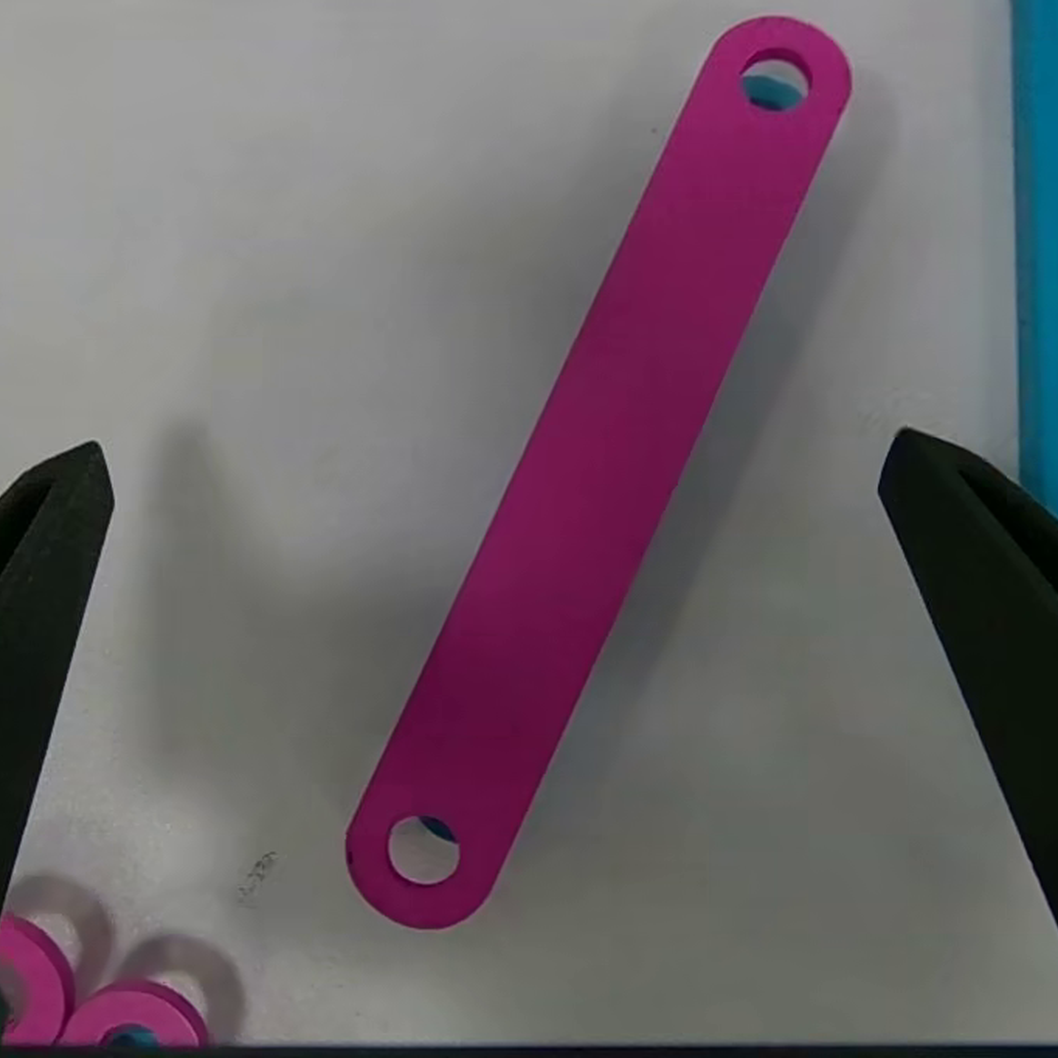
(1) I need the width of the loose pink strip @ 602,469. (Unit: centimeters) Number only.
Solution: 2.0
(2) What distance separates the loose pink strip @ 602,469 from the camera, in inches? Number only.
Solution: 5.1
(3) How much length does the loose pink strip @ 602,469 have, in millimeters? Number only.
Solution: 130
